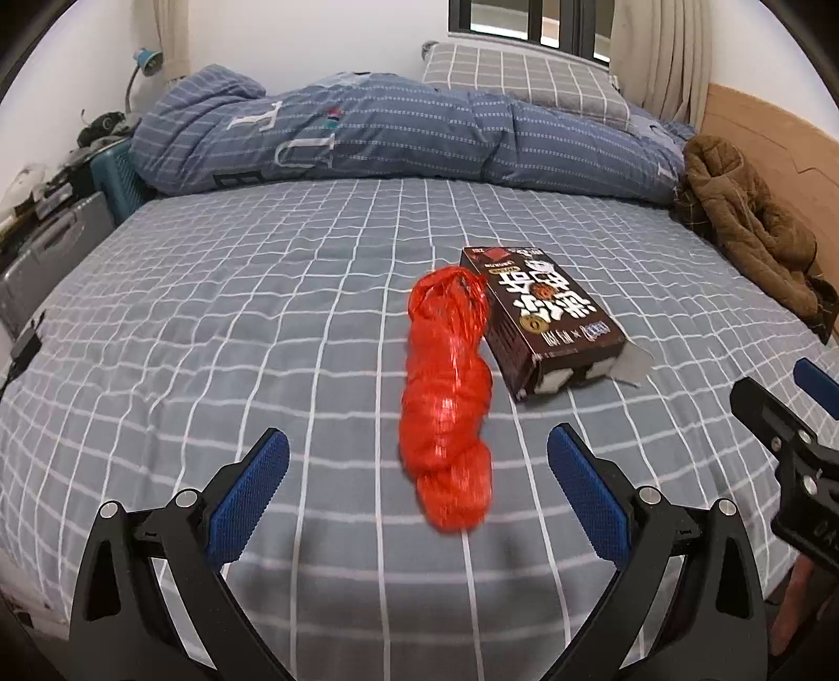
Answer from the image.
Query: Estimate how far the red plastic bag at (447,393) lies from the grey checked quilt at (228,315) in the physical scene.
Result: I get 24 cm.
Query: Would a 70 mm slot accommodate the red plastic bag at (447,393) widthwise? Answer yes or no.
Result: Yes.
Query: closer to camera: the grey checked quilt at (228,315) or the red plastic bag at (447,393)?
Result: It's the red plastic bag.
